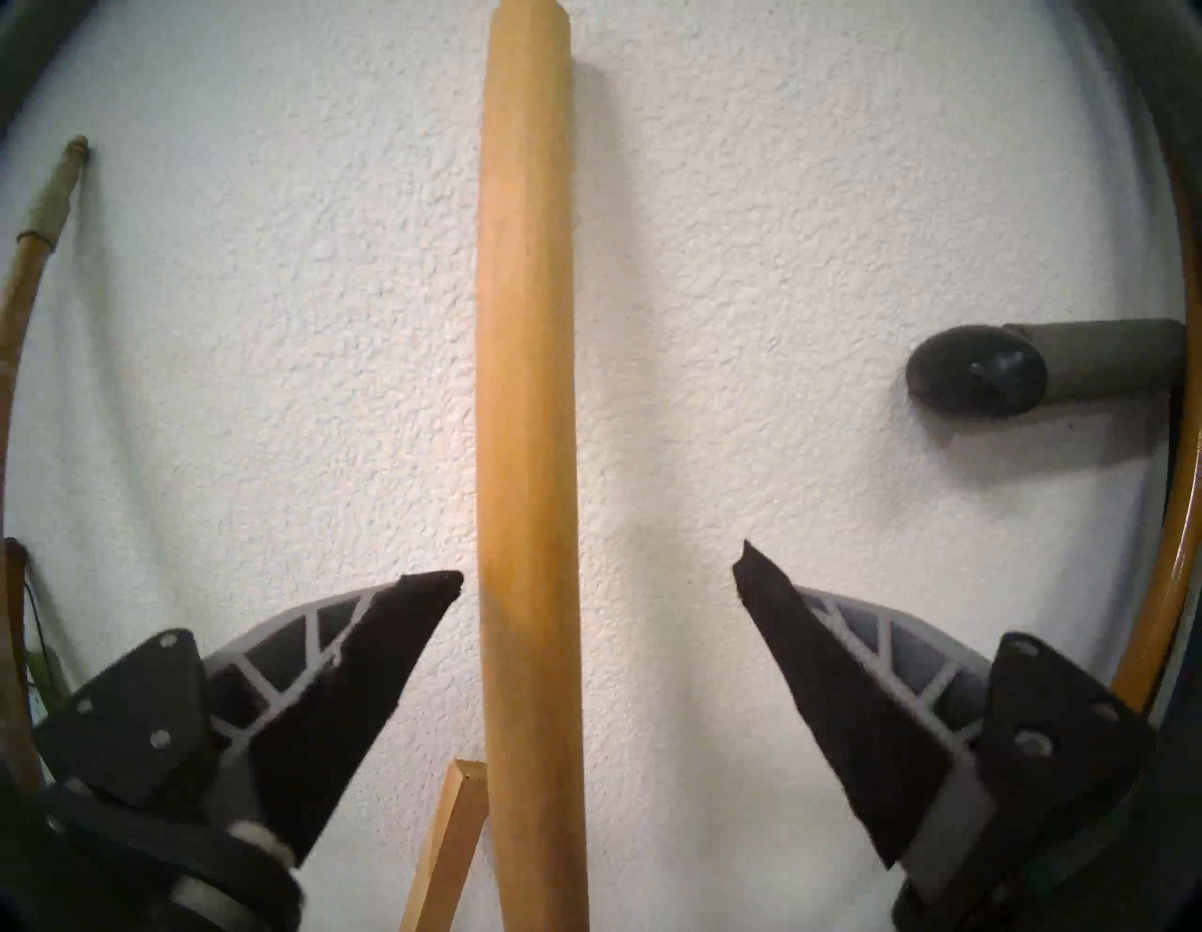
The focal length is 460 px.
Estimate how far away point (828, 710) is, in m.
0.07
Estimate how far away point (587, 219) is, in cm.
17.3
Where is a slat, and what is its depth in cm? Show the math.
Position in the image: (527, 391)
Opposite edges: (476, 467), (576, 465)
Size in the image = √((576 - 476)² + (467 - 465)²) = 100 px
Physical size ≈ 2.8 cm
Depth = focal length · physical size / size in the image = 460 · 2.8 / 100 = 12.9 cm
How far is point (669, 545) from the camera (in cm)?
19.5
